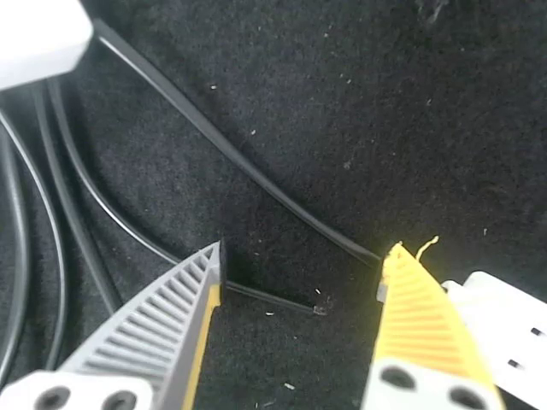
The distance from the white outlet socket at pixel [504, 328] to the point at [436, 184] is 0.053 m.
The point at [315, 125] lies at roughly 0.122 m from the camera.
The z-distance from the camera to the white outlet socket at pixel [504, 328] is 0.129 m.
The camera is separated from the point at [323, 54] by 0.120 m.
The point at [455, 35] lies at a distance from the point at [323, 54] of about 0.042 m.
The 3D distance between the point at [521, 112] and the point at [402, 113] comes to 0.040 m.
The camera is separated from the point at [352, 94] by 0.122 m.
